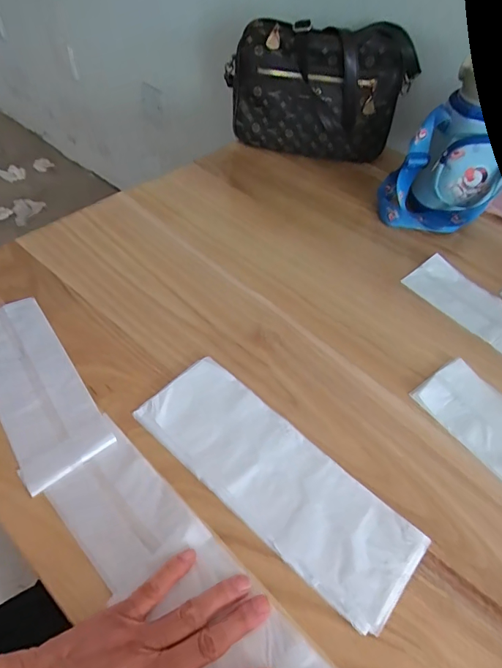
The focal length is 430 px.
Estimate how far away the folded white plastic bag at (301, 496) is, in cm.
36.9
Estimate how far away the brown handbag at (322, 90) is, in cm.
66.3
